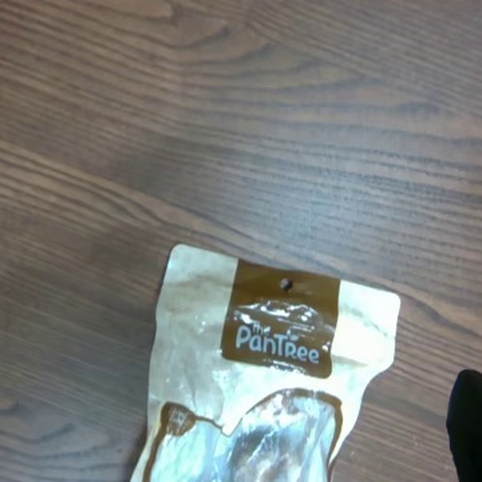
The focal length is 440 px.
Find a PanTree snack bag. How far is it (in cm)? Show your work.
Position in the image: (275, 336)
Edge pixels: (151, 362), (362, 393)
Size in the image = √((362 − 151)² + (393 − 362)²) = 213 px
True size ≈ 13.7 cm
Depth = focal length × true size / size in the image = 440 × 13.7 / 213 = 28.3 cm
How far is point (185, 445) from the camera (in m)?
0.275
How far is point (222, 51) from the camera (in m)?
0.285
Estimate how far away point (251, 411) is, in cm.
26.8
